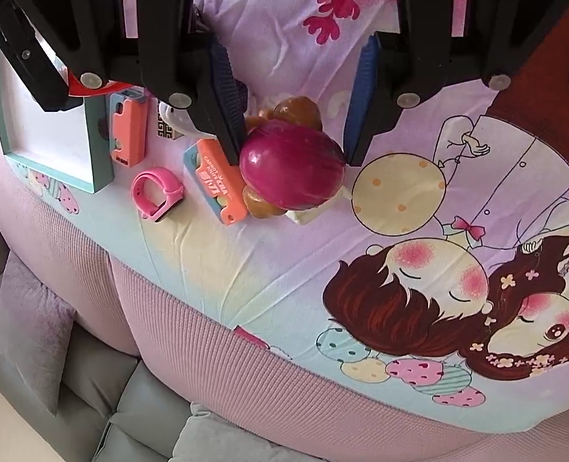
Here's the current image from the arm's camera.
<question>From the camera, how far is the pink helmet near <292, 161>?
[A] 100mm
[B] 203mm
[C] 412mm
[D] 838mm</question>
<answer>A</answer>
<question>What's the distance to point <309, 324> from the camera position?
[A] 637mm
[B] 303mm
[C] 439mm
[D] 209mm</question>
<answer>B</answer>
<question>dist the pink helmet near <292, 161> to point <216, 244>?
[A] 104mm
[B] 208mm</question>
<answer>B</answer>
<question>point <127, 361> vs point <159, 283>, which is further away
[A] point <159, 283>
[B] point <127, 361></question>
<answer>B</answer>
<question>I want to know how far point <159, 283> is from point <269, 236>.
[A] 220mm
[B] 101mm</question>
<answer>A</answer>
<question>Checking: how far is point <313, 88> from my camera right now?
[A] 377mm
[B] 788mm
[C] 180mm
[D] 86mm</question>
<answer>C</answer>
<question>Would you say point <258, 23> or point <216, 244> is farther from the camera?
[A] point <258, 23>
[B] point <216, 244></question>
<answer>B</answer>
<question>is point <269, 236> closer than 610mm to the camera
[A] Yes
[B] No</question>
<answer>A</answer>
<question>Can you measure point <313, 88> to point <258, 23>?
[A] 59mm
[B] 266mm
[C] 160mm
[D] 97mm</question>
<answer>A</answer>
